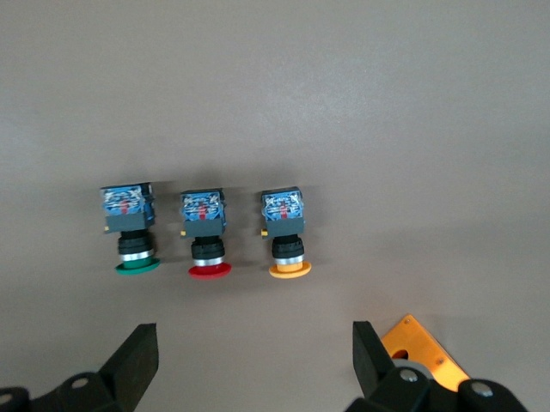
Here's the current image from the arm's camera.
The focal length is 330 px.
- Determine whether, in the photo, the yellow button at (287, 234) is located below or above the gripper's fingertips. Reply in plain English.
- In the photo, the yellow button at (287, 234) is above the gripper's fingertips.
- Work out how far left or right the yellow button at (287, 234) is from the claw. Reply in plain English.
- The left/right displacement of the yellow button at (287, 234) relative to the tool tip is 0.021 m to the right.
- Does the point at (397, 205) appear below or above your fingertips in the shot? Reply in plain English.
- In the shot, the point at (397, 205) is above the fingertips.
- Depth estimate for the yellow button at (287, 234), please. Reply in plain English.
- The camera sees the yellow button at (287, 234) at a depth of 0.293 m.
